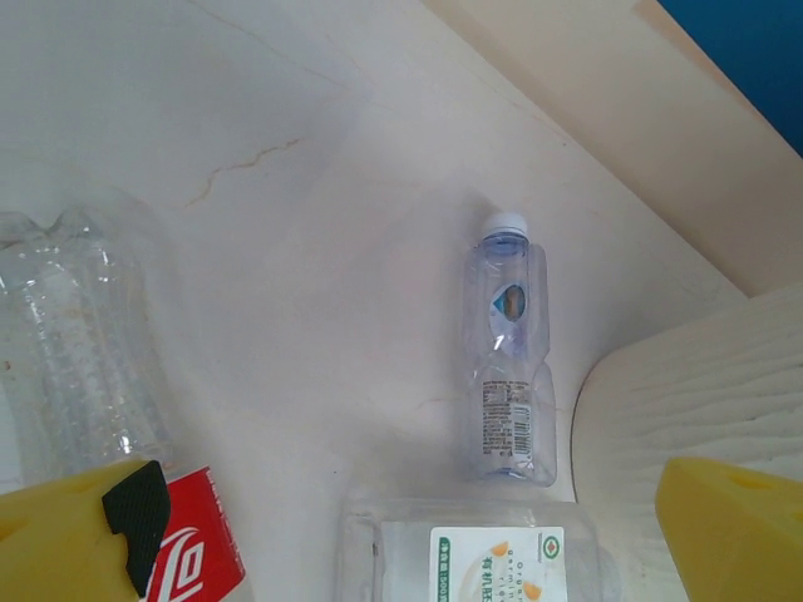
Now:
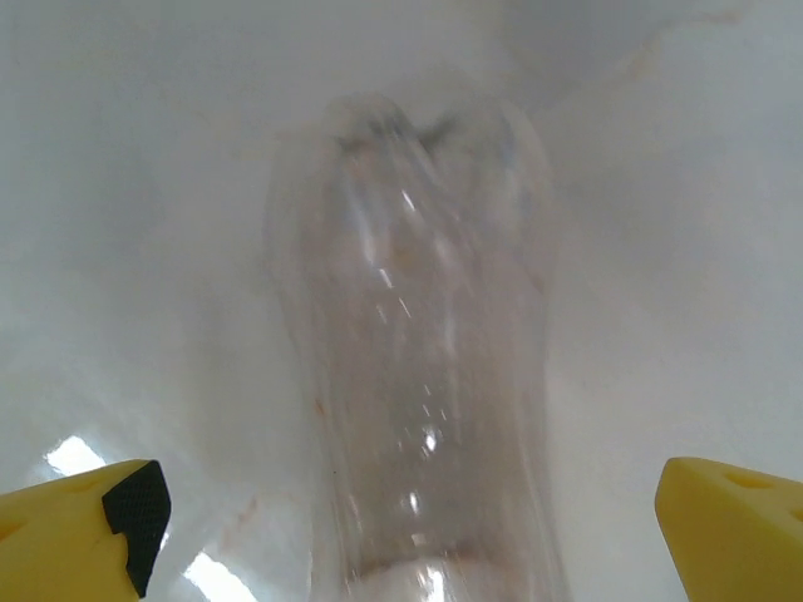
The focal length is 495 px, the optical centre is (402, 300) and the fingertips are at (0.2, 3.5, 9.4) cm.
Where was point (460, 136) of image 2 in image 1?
[67, 230]
